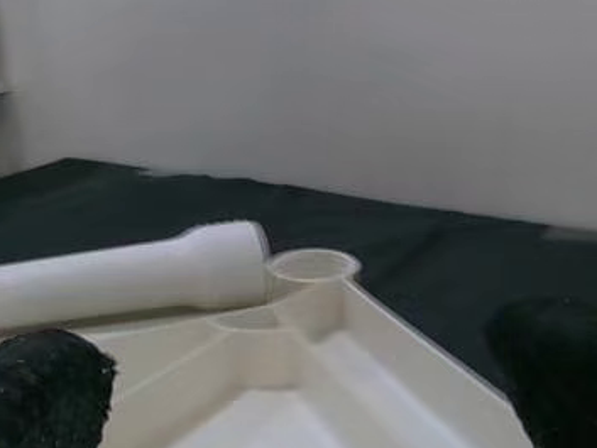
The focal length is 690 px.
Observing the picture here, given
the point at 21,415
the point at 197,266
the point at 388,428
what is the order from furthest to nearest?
the point at 197,266, the point at 388,428, the point at 21,415

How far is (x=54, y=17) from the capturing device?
887 mm

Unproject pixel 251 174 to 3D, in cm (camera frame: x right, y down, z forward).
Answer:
(-5.6, -5.6, 80.4)

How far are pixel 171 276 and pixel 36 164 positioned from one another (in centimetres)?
67.2

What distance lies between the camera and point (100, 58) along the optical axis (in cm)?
86.7

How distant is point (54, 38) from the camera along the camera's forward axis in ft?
2.94

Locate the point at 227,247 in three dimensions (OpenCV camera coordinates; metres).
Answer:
(-0.043, 0.014, 0.406)

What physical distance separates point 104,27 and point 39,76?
143 mm

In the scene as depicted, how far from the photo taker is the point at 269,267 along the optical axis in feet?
1.37

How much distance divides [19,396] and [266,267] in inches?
13.26

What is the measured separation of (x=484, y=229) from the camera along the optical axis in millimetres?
611

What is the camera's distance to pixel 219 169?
82.2 cm

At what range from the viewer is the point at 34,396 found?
0.07 meters

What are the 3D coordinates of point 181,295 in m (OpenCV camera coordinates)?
(-0.067, 0.041, 0.387)

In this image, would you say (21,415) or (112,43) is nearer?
(21,415)

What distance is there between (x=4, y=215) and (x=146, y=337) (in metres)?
0.47

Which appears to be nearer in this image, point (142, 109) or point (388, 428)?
point (388, 428)

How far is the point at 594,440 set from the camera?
7.9 cm

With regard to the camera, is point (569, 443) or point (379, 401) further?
point (379, 401)

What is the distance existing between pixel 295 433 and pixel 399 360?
61mm

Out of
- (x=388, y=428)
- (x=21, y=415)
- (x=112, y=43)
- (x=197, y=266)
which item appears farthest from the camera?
(x=112, y=43)

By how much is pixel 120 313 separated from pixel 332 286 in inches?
4.71

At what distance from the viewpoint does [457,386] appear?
0.28 m
